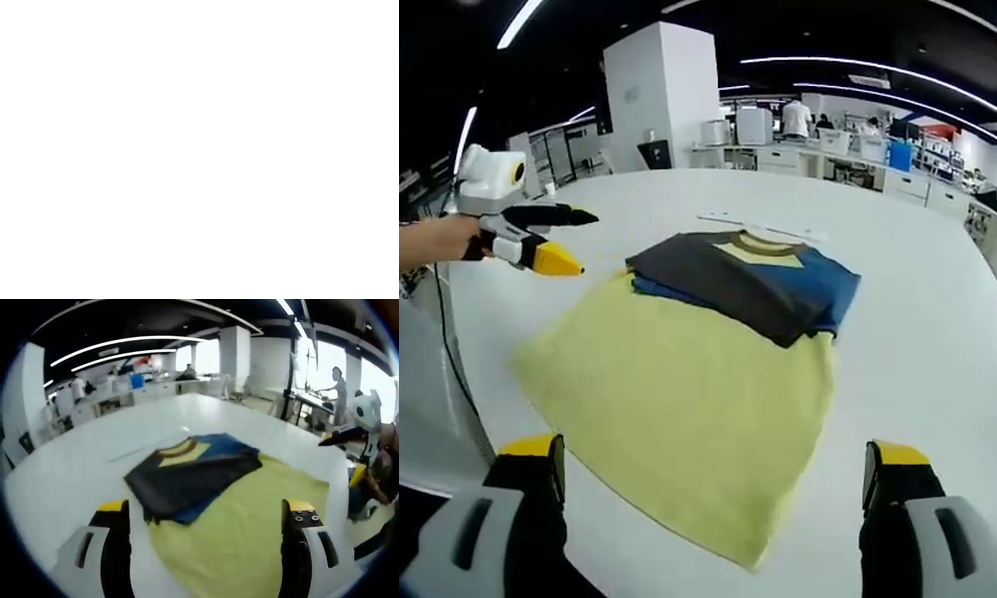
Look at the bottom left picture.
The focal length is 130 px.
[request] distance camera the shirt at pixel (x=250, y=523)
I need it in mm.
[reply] 185 mm
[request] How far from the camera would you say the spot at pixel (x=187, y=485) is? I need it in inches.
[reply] 10.1 in
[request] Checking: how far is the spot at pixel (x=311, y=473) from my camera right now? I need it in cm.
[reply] 27.0 cm
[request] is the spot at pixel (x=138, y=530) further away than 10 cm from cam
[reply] yes
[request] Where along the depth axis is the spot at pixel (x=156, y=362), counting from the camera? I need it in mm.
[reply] 4936 mm
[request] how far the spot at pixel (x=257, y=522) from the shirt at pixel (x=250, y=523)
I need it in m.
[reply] 0.014 m
